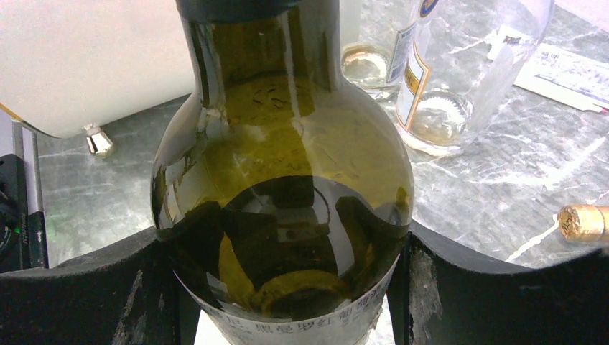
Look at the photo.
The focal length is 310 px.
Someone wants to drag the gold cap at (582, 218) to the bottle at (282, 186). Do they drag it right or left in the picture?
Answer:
left
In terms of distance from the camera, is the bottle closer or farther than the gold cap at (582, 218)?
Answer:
closer
